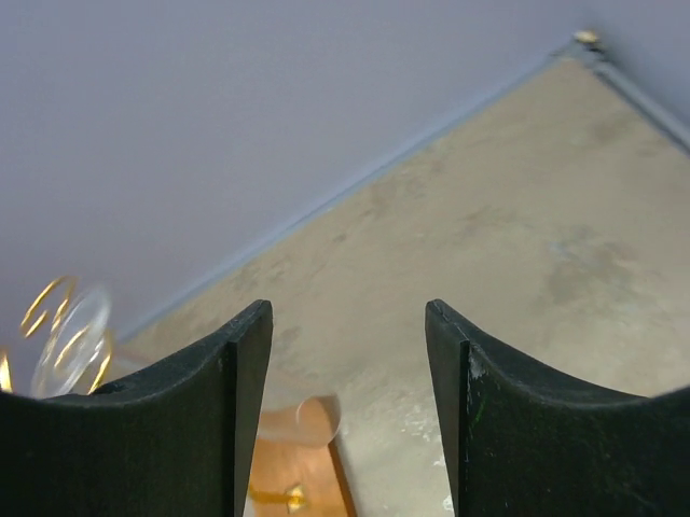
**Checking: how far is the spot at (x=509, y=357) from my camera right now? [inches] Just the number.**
3.7

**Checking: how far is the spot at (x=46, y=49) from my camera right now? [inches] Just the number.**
18.6

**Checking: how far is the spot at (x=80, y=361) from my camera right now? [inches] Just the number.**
8.5

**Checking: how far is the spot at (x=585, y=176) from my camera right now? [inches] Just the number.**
19.0

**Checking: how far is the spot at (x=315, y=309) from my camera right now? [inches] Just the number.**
24.3

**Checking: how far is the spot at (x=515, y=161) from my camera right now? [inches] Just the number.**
21.4

